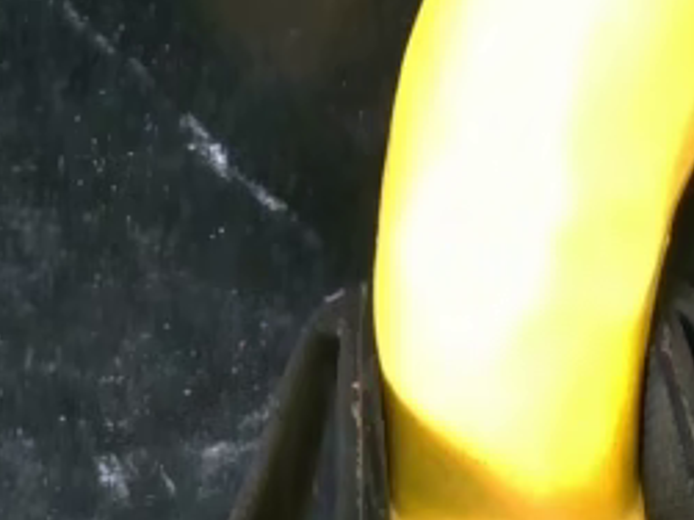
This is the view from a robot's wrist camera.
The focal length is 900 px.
Pick the nearer of the surface at (598, 183) and the surface at (283, 175).

the surface at (598, 183)

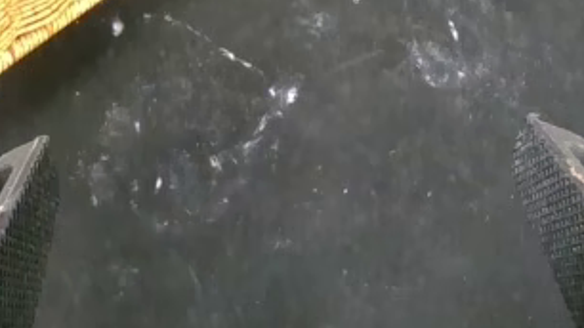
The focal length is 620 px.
Pick the nearer of the surface at (138, 319) and the surface at (336, 46).

the surface at (138, 319)

